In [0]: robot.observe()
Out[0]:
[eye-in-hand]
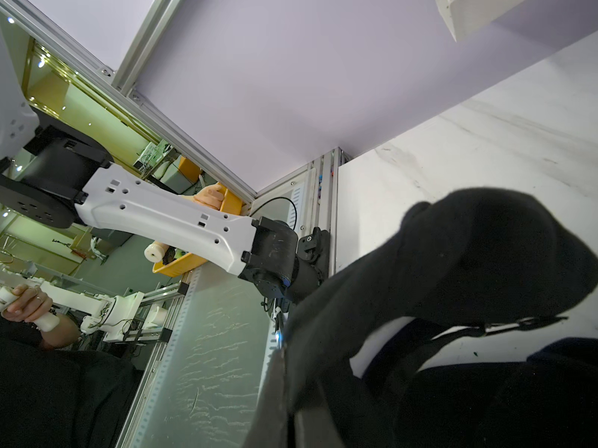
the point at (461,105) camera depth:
42.2cm.
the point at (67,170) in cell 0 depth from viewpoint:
25.2cm.
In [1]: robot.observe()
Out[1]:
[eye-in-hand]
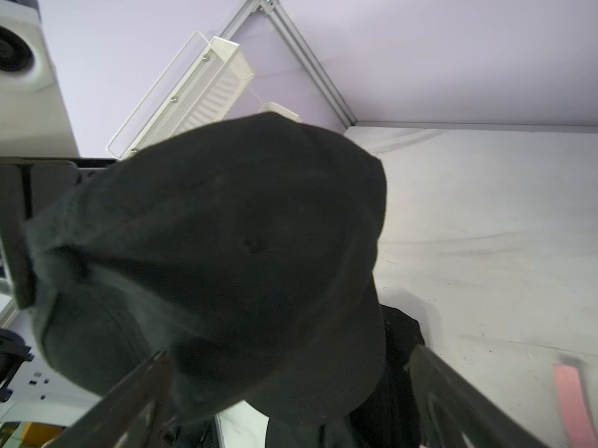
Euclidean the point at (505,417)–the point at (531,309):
31.6cm.
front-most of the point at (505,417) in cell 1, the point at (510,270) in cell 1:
The point at (505,417) in cell 1.
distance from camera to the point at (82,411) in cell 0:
72.3cm.
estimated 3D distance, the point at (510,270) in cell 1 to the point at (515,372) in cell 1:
11.0cm.
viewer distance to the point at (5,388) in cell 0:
64.0cm.
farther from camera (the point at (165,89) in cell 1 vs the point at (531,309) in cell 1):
The point at (165,89) in cell 1.
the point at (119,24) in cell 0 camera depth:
43.5cm.
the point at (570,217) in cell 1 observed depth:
31.8cm.
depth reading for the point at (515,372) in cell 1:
28.0cm.
